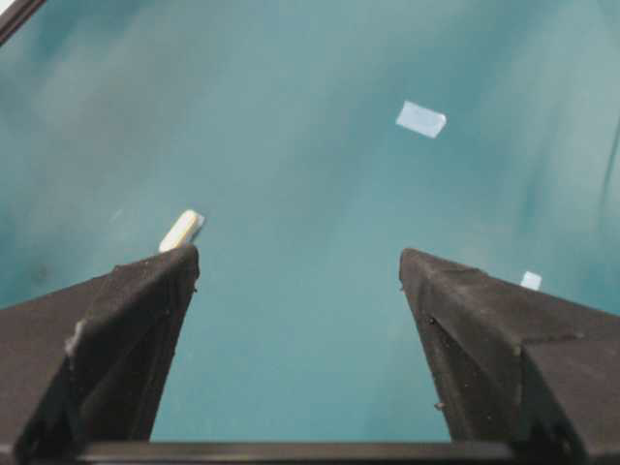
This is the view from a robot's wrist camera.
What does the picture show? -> A gripper's two dark jaws are seen over a blue-green surface with a few small pale pieces scattered on it.
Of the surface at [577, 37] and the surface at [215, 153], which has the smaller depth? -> surface at [215, 153]
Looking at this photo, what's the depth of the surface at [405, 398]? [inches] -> 12.3
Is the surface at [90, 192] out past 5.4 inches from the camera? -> yes
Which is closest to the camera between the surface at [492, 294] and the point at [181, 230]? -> surface at [492, 294]
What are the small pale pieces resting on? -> A blue-green surface
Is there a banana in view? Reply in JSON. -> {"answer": "no"}
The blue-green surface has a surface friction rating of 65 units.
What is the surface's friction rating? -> The blue-green surface's friction rating is 65 units.
